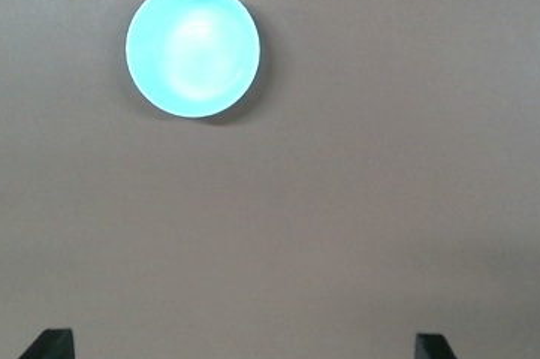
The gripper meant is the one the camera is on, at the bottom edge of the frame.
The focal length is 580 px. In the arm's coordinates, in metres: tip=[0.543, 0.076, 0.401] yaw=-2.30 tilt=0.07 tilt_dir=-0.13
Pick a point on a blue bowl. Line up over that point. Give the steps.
Blue bowl: at (192, 50)
Where the gripper would land: (288, 171)
Offset right in the image ≈ -0.091 m
Offset up in the image ≈ 0.118 m
Image right, in the arm's axes = (cos(yaw), sin(yaw)) = (cos(-2.30), sin(-2.30)) = (-0.666, -0.746)
Image up, in the arm's axes = (-sin(yaw), cos(yaw)) = (0.746, -0.666)
Move = offset right × image right + offset up × image up = -0.091 × (-0.666, -0.746) + 0.118 × (0.746, -0.666) = (0.149, -0.011) m
New position = tip + move = (0.543, 0.076) + (0.149, -0.011) = (0.692, 0.065) m
Length of the move = √(0.149² + (-0.011)²) = 0.149 m
Lined up to begin with (within 0.02 m)? 0.149 ≥ 0.02, so no
